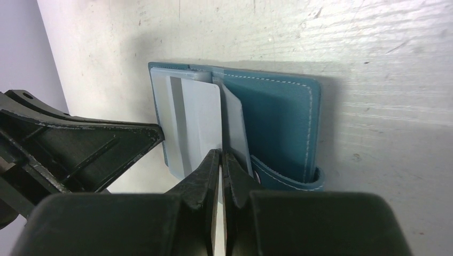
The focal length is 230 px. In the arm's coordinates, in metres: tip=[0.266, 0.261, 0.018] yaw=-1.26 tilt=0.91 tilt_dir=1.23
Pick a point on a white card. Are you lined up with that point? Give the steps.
White card: pixel (195, 117)
Where the gripper would land, going straight down: (235, 148)
Gap right in the image ≈ -0.025 m
Gap up in the image ≈ 0.020 m
Image right, in the arm's axes = (cos(yaw), sin(yaw)) = (cos(-1.26), sin(-1.26)) = (0.306, -0.952)
Image up, in the arm's axes = (-sin(yaw), cos(yaw)) = (0.952, 0.306)
Move = gap right · image right + gap up · image up = -0.025 · (0.306, -0.952) + 0.020 · (0.952, 0.306) = (0.011, 0.030) m
Target = tip + move = (0.266, 0.261) + (0.011, 0.030) = (0.277, 0.291) m
Distance to move = √(0.011² + 0.030²) = 0.032 m
Lined up (within 0.02 m)? 0.032 ≥ 0.02, so no
